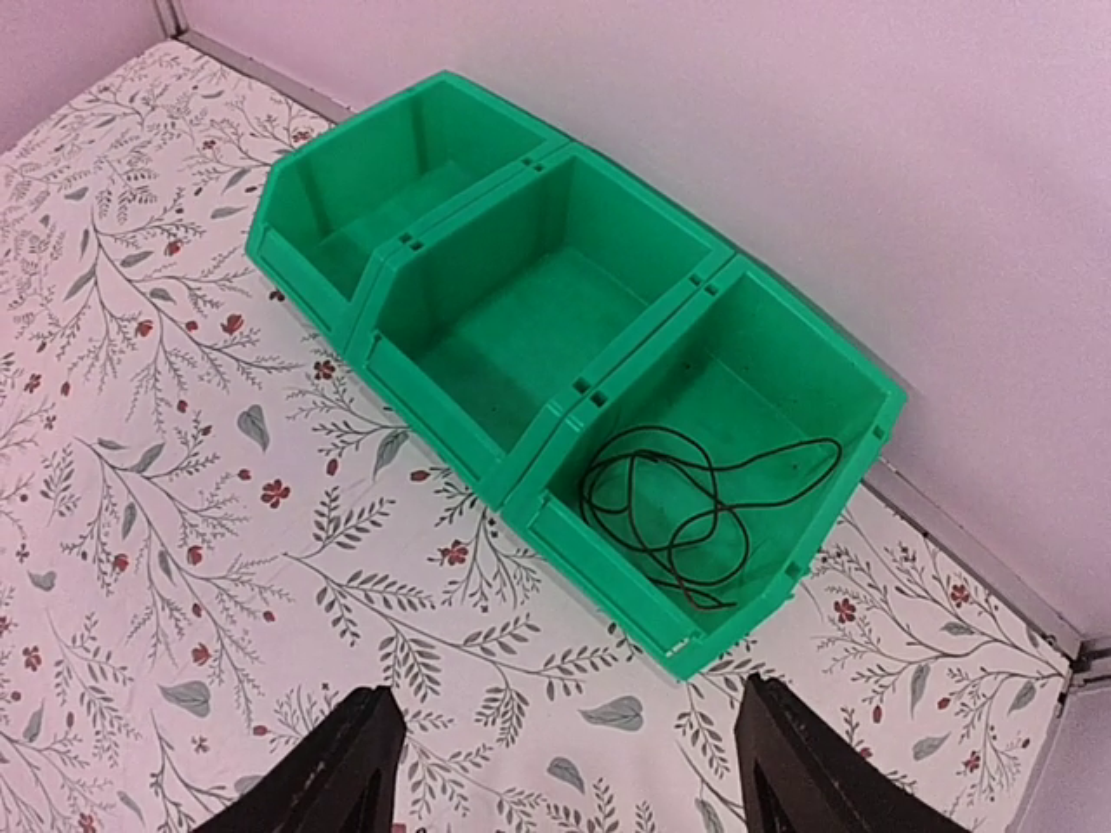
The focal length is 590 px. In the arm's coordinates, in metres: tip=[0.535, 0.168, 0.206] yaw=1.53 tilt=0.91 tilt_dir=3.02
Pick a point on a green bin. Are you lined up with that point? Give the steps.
Green bin: at (504, 339)
Where the gripper would land if lowered straight down: (525, 700)
Offset right in the picture ≈ -0.014 m
Offset up in the picture ≈ 0.205 m
Picture right, in the arm's axes = (cos(yaw), sin(yaw)) = (cos(1.53), sin(1.53)) = (0.041, 0.999)
Picture up, in the arm's axes = (-sin(yaw), cos(yaw)) = (-0.999, 0.041)
Move = offset right * picture right + offset up * picture up = -0.014 * (0.041, 0.999) + 0.205 * (-0.999, 0.041) = (-0.205, -0.006) m
Goal = tip + move = (0.535, 0.168) + (-0.205, -0.006) = (0.330, 0.162) m
Length of the move = sqrt((-0.205)^2 + (-0.006)^2) = 0.205 m
Lined up (within 0.02 m)? 0.205 >= 0.02, so no
